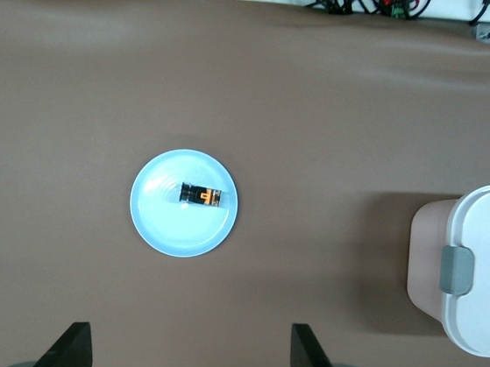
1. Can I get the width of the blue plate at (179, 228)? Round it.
18 cm
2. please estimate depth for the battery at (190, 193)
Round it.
57 cm
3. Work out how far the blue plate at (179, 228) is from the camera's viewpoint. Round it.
60 cm
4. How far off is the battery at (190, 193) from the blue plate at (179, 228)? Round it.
7 cm
